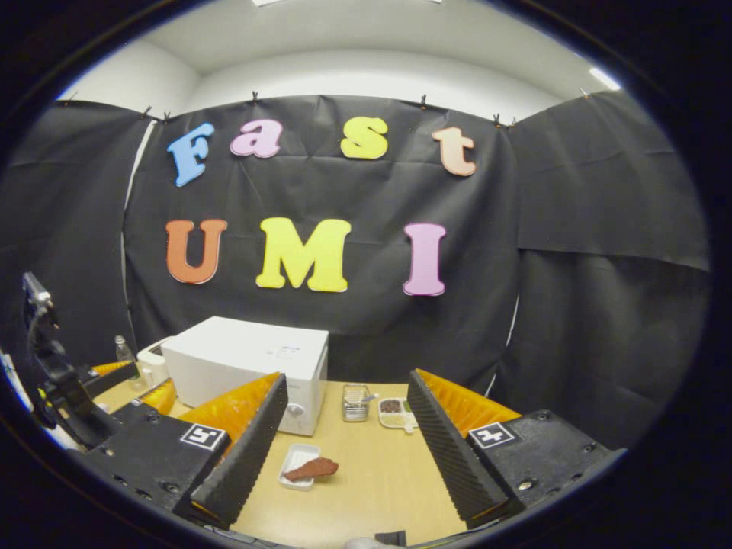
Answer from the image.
Comparing the surface at <196, 428> and the surface at <476, 320>, the more distant object is the surface at <476, 320>.
From where the picture was taken, the surface at <335, 329> is about 36.6 inches away.
Looking through the camera, the surface at <309, 288> is about 36.7 inches away.
The surface at <496, 338> appears at a camera distance of 38.1 inches.
From where the picture was taken, the surface at <211, 197> is about 32.9 inches away.
